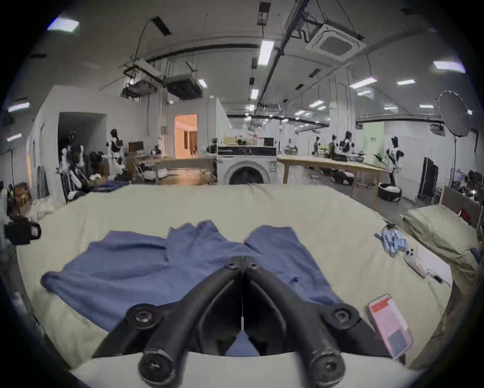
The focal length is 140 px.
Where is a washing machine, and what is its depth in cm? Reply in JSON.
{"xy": [241, 165], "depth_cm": 135.1}
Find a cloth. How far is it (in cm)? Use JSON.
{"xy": [125, 270], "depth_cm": 23.6}
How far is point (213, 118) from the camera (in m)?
5.569
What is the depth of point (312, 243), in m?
0.370
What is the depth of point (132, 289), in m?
0.195
